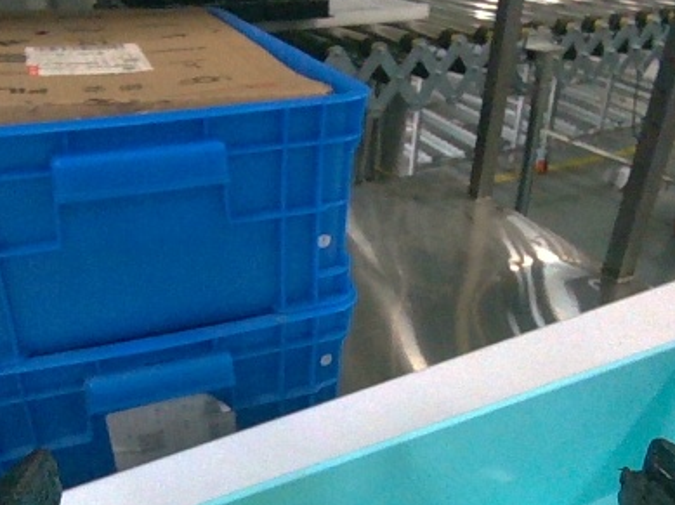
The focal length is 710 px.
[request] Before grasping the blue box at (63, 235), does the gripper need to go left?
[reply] yep
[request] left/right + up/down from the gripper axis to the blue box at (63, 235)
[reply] 14.8 centimeters to the left, 11.6 centimeters down
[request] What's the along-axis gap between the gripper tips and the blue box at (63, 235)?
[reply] 32.3 centimeters
